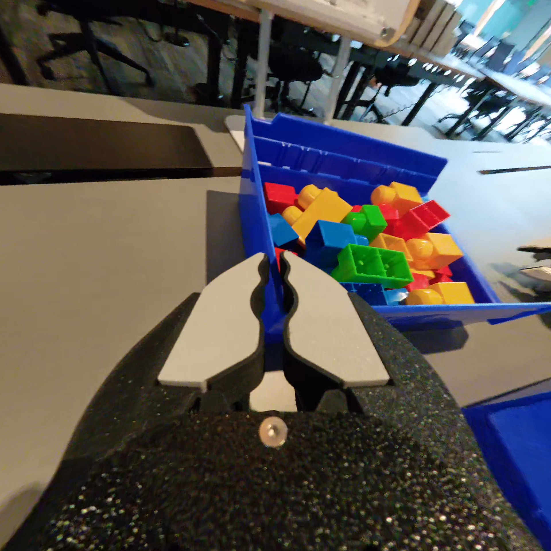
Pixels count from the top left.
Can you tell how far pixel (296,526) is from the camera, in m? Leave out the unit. 0.038
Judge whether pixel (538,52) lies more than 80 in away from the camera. Yes
